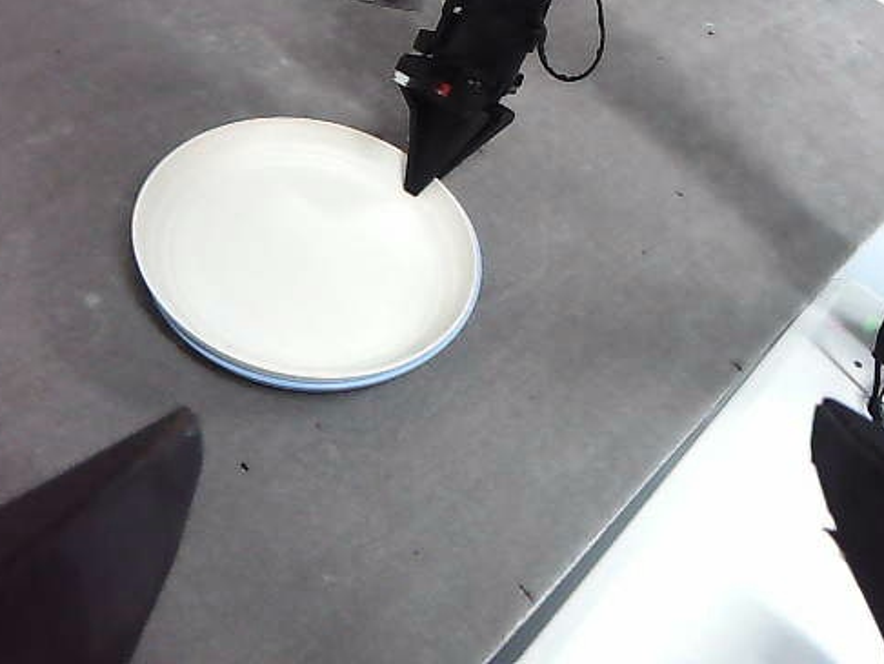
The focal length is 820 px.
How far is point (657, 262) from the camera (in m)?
0.609
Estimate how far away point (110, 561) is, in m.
0.099
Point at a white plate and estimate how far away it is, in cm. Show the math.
Pixel: (291, 262)
Edges: (135, 254), (479, 254)
Size in pixels = 479 − 135 = 344 px
True size ≈ 20.7 cm
Distance from the camera = focal length × true size ÷ size in pixels = 820 × 20.7 ÷ 344 = 49.3 cm
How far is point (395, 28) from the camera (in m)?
0.721
